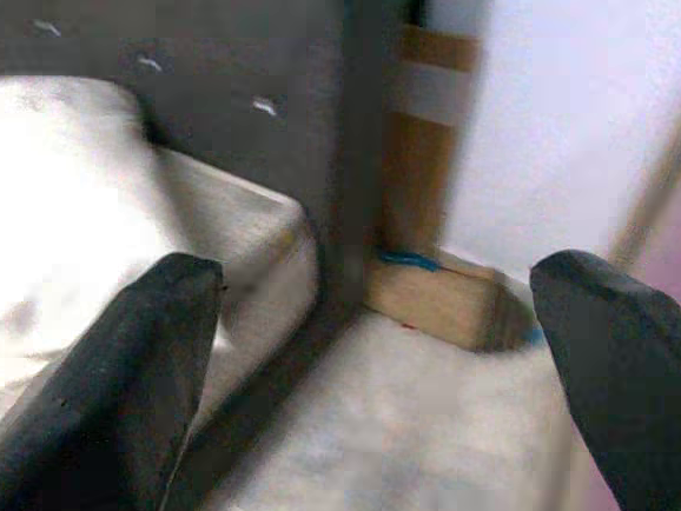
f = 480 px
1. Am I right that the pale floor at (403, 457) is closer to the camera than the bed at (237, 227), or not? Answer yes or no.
No
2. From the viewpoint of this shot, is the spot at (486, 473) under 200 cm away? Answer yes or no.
Yes
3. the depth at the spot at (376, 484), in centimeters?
I'd say 88.1 cm.
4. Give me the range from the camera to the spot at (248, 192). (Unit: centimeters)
83.9 cm or so.
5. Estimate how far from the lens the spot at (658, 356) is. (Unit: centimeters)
Roughly 6.7 cm.
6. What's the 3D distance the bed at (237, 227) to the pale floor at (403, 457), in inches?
21.1 in or so.
